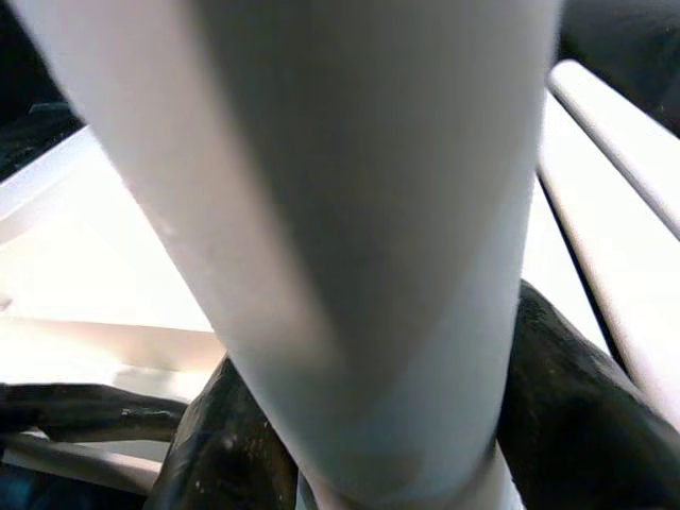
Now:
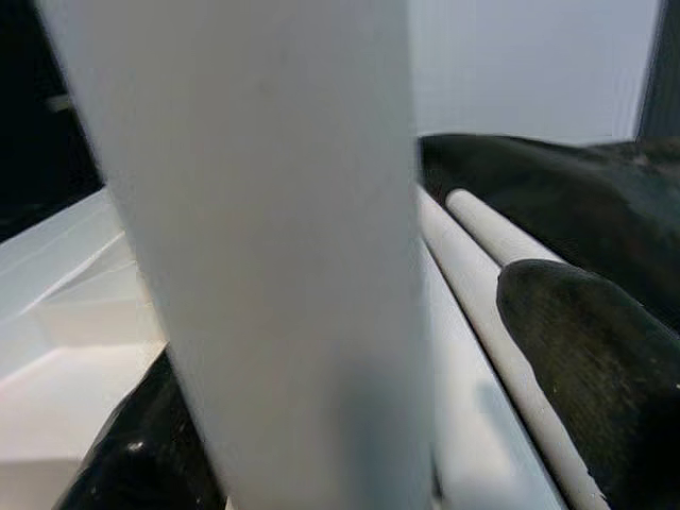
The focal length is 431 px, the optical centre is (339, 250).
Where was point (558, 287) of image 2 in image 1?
on the gripper
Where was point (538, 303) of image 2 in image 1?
on the gripper
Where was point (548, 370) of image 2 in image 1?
on the gripper
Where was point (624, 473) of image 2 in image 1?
on the gripper
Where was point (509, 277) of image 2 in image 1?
on the gripper
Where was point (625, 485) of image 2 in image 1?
on the gripper
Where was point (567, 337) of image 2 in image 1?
on the gripper
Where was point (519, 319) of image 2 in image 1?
on the gripper
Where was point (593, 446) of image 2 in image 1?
on the gripper
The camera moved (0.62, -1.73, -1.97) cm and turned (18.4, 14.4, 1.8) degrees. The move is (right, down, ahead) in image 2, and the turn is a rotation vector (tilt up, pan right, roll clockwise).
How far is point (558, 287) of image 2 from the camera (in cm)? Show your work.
Same point in image 1: it moves with the camera, so can't triangulate
Depth by eye ≈ 7.8 cm
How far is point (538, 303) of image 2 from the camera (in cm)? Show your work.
Same point in image 1: it moves with the camera, so can't triangulate
Depth by eye ≈ 8.1 cm
